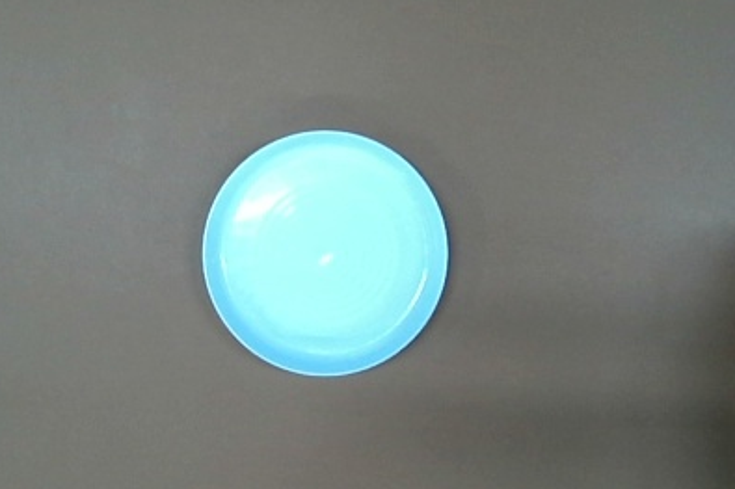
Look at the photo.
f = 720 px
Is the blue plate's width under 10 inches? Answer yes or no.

Yes

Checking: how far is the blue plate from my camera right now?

About 22.0 inches

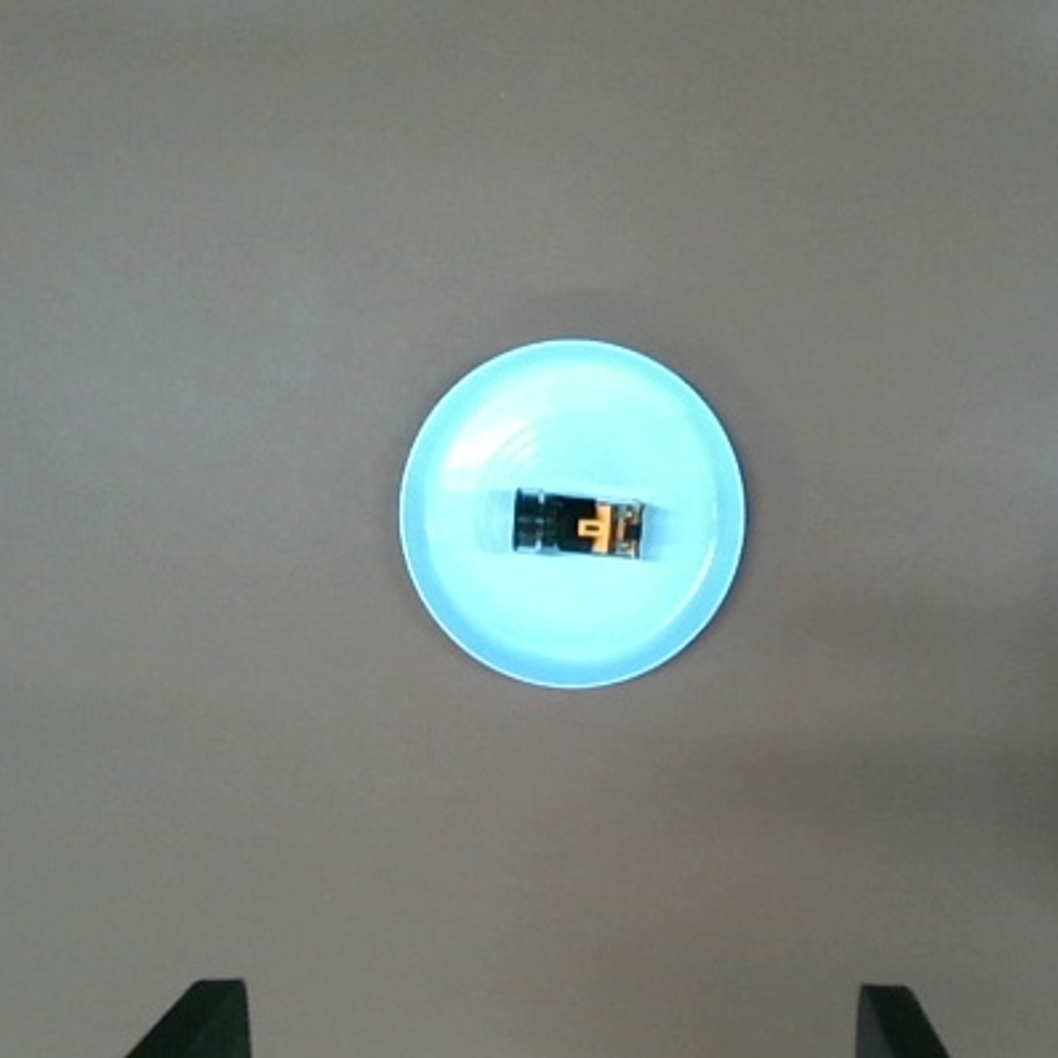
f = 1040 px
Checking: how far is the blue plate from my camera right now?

About 22.5 inches

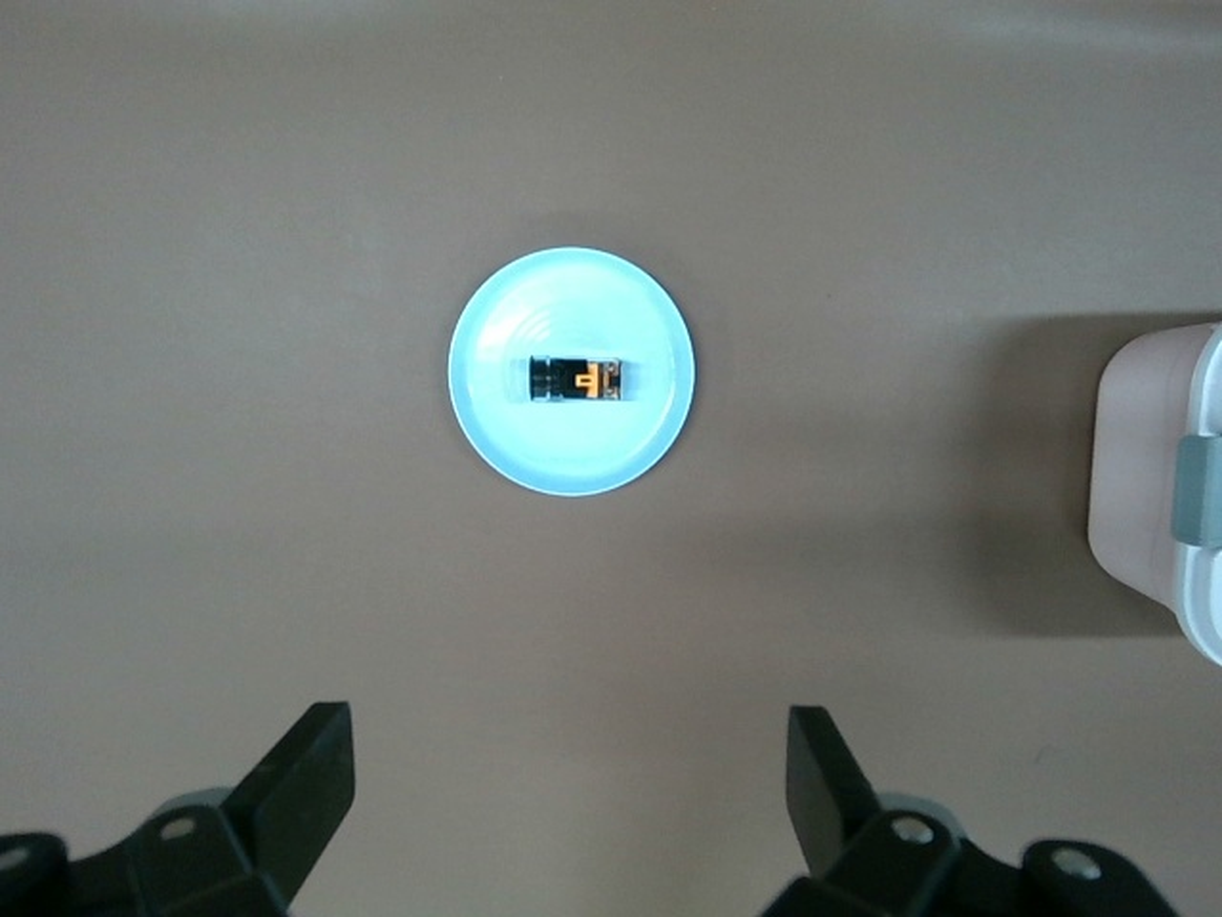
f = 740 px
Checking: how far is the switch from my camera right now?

About 21.2 inches

